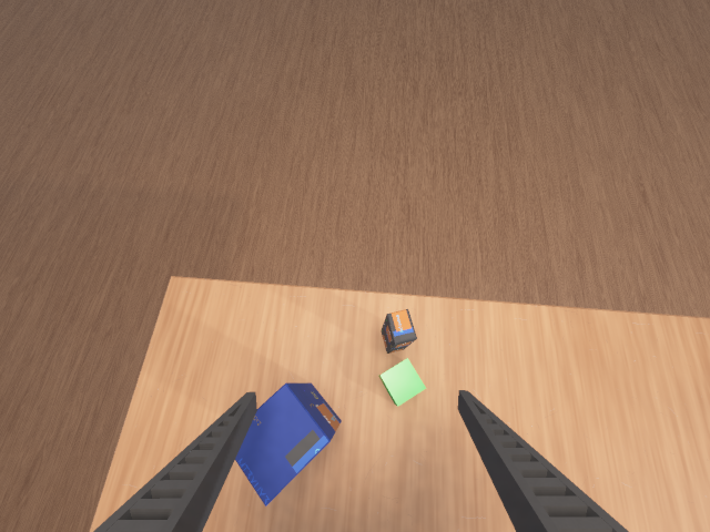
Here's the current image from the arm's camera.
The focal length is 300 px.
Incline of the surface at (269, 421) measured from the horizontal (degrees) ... 0
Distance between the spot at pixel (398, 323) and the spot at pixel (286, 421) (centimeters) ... 10.0
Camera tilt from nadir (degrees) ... 21
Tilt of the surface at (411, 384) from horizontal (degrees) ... 0
